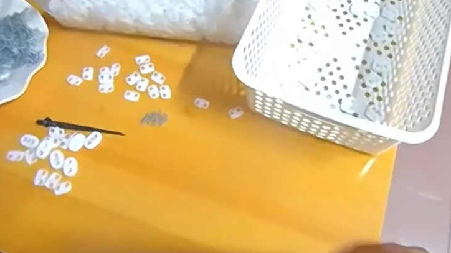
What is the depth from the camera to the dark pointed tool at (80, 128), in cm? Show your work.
Edges: (35, 121), (122, 132)
Actual size parallel to the image plane ≈ 10.5 cm
Apparent size = √((122 − 35)² + (132 − 121)²) = 88 px
Focal length ≈ 390 px
Depth = focal length × actual size ÷ apparent size = 390 × 10.5 ÷ 88 = 46.5 cm
